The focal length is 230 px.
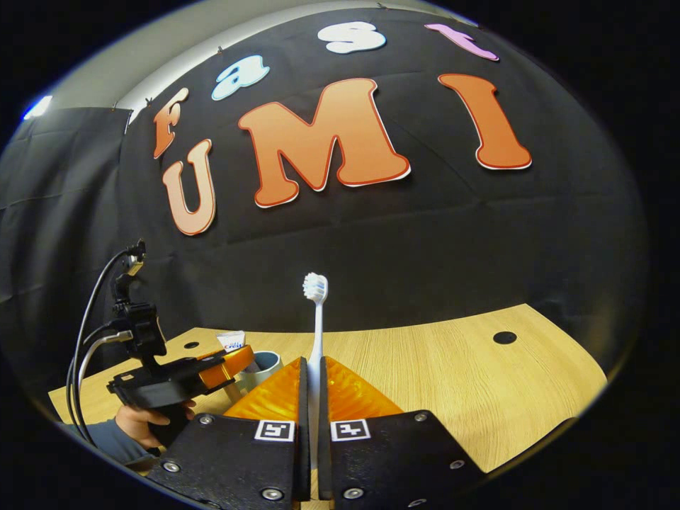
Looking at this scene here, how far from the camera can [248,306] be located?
0.61 metres

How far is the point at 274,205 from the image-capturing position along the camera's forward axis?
0.50 metres

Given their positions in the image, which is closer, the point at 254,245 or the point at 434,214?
the point at 434,214

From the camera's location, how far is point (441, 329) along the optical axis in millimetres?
460

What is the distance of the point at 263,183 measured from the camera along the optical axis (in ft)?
1.61

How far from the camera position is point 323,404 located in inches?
3.36

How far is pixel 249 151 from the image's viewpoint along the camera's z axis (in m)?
0.48

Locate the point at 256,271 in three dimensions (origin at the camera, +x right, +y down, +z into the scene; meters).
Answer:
(-0.222, 0.050, 0.573)

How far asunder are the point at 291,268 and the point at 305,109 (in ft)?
1.43

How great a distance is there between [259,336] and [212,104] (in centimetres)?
84.1

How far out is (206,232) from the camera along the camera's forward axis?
584mm

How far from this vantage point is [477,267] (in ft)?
1.42

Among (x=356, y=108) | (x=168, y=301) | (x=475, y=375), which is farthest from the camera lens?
(x=168, y=301)

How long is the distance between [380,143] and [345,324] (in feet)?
1.59

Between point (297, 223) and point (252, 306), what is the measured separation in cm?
31.5

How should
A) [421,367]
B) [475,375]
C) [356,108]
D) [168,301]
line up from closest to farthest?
[475,375]
[421,367]
[356,108]
[168,301]

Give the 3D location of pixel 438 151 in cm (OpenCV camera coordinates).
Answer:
(20.3, -23.1, 37.7)

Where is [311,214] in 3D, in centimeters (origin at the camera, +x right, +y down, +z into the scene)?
(-6.2, -10.0, 48.9)

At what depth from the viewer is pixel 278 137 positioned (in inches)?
17.54

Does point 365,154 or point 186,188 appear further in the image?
point 186,188

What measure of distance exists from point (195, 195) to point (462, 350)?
813 millimetres

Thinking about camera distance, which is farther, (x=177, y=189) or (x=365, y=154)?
(x=177, y=189)

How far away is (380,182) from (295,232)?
22.8cm
